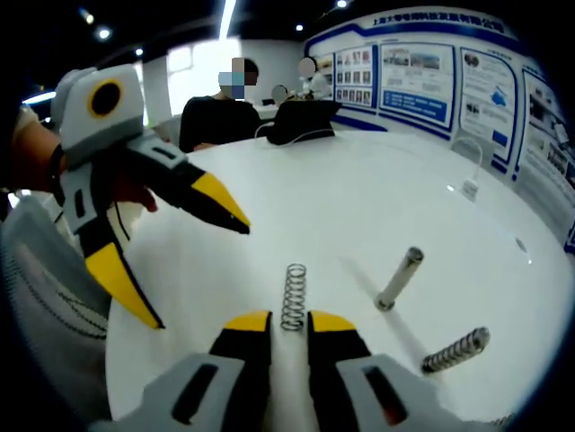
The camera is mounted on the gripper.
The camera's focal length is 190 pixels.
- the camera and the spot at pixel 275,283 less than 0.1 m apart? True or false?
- false
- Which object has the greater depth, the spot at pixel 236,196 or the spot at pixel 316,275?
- Probably the spot at pixel 236,196.
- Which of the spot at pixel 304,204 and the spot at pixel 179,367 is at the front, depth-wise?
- The spot at pixel 179,367 is closer.
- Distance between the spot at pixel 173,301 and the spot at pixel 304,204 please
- roughly 0.184 m
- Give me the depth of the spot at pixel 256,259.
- Depth: 0.170 m.
